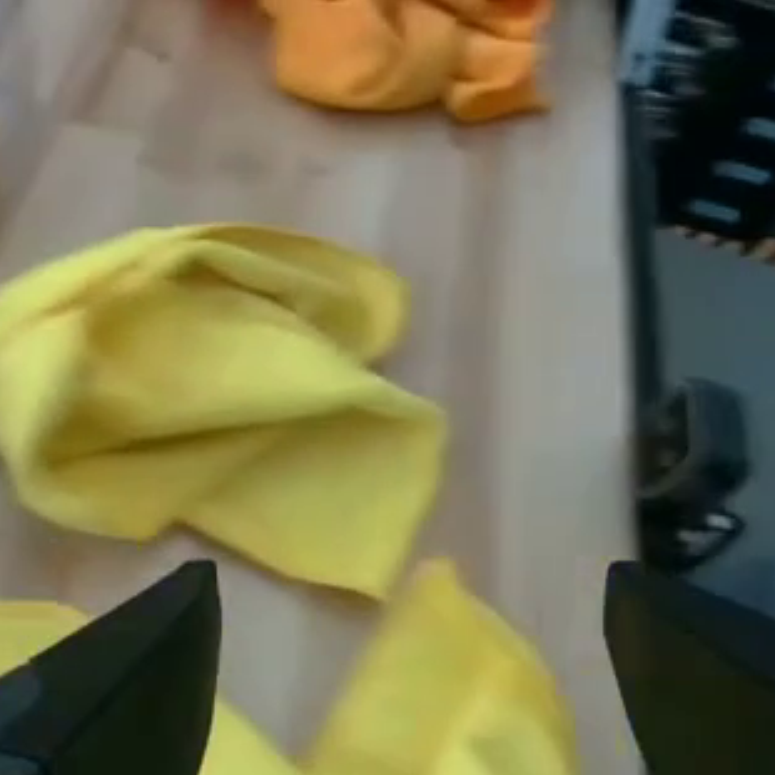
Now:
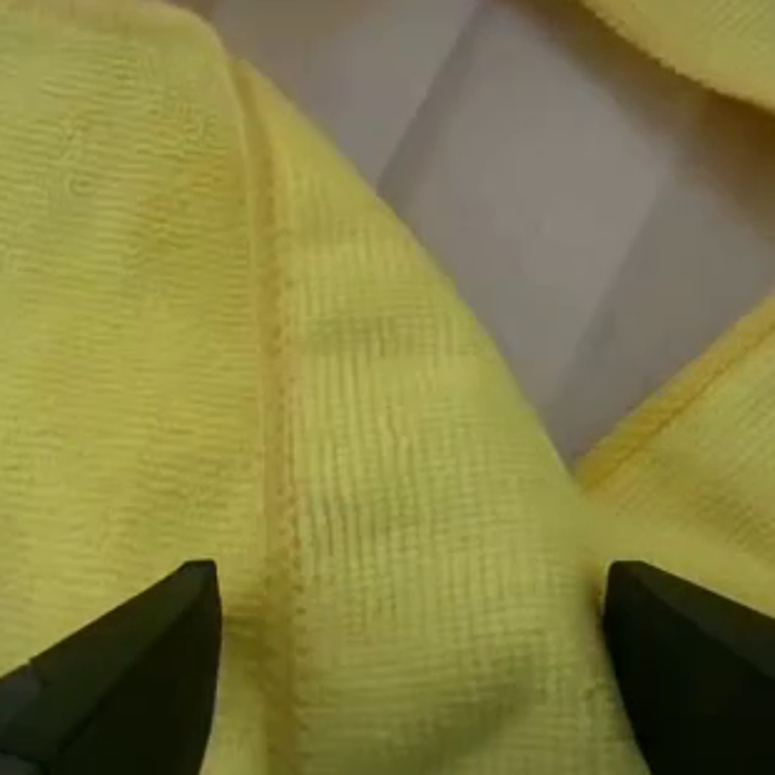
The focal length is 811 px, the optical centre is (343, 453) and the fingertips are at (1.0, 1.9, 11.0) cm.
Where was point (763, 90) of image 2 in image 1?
[329, 579]
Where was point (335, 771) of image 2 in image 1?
out of view
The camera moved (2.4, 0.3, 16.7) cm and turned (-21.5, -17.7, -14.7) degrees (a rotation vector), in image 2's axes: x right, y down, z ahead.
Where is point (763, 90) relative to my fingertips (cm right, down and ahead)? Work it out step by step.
In image 1: (329, 579)
Lens distortion: small
With the camera's turn undone = (329, 579) rotated by (21.5, 17.7, 14.7) degrees = (595, 296)
Shift in y = 296 − 90 = 206 px
Pixels from centre = 296 − 453 = -157 px
Depth = (focal length × move down − pixels from centre × move ahead) ÷ shift = (811 × 0.3 − (-157) × 16.7) ÷ 206 = (243.3 − (-2621.9)) ÷ 206 = 2865.2 ÷ 206 = 13.9 cm
Right of the camera = (x − centre x) × depth ÷ focal length = (763 − 343) × 13.9 ÷ 811 = 7.2 cm
Down from the camera = (y − centre y) × depth ÷ focal length = (90 − 453) × 13.9 ÷ 811 = -6.2 cm
From the fingertips = (right, down, depth) − fingertips = (7.2, -6.2, 13.9) − (1.0, 1.9, 11.0) = (6.2, -8.1, 2.9) cm
Would the fingertips close on that exact spot? no
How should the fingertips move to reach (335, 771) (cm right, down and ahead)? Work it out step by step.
In image 1: out of view, so can't triangulate
Estimated depth ≈ 10.1 cm
Right of the camera = (x − centre x) × depth ÷ focal length = (335 − 343) × 10.1 ÷ 811 = -0.1 cm
Down from the camera = (y − centre y) × depth ÷ focal length = (771 − 453) × 10.1 ÷ 811 = 4.0 cm
From the fingertips = (right, down, depth) − fingertips = (-0.1, 4.0, 10.1) − (1.0, 1.9, 11.0) = (-1.1, 2.1, -0.9) cm
Would the fingertips close on that exact spot? maybe
